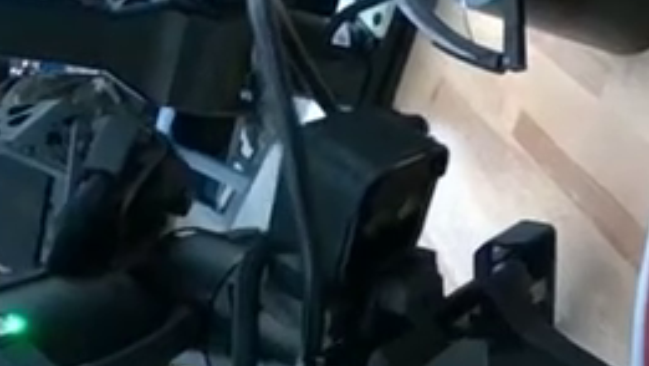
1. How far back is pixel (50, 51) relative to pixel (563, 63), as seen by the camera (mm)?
Relative to the camera, pixel (50, 51) is deeper than pixel (563, 63) by 88 millimeters.
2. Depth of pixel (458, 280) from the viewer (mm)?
Pixel (458, 280) sits 429 millimeters from the camera.
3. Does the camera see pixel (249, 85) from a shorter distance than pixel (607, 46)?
No
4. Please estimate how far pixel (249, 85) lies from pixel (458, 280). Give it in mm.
Between pixel (249, 85) and pixel (458, 280), the distance is 191 millimeters.
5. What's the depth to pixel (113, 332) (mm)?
From where the picture was taken, pixel (113, 332) is about 281 millimeters away.
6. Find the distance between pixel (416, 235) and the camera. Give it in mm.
Pixel (416, 235) has a depth from the camera of 285 millimeters.
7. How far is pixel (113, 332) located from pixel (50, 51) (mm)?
The estimated distance from pixel (50, 51) to pixel (113, 332) is 218 millimeters.
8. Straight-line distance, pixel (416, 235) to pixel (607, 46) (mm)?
The 3D distance between pixel (416, 235) and pixel (607, 46) comes to 112 millimeters.
